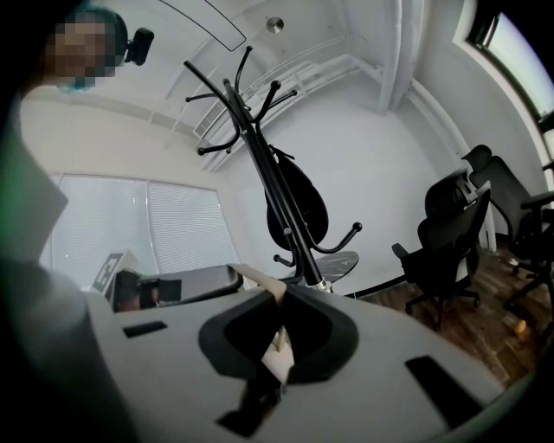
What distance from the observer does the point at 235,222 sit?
2186 mm

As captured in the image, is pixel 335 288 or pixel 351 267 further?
pixel 335 288

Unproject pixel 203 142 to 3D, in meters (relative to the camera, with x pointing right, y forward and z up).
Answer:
(-1.430, 2.029, 1.454)

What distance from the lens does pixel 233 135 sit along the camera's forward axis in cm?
168.4

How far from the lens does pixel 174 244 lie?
1.266 meters

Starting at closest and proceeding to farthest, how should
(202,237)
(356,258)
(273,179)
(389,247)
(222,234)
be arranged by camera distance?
(273,179), (356,258), (389,247), (202,237), (222,234)

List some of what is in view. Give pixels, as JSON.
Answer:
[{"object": "pale handle", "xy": [279, 346]}, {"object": "umbrella", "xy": [299, 203]}]

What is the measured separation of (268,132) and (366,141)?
1.512 metres

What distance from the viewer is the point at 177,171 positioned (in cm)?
161.6

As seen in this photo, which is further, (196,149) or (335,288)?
(196,149)

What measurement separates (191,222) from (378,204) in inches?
91.02

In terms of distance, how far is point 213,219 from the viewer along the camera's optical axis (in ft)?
6.153

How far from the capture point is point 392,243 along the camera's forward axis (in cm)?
116.3

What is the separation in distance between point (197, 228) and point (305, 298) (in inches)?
75.09

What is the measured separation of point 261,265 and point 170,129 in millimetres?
2880

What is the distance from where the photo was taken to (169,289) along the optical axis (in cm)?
8.4

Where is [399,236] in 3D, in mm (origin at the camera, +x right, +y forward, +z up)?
(1294, 1126, -181)

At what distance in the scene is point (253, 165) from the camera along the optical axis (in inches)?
83.24
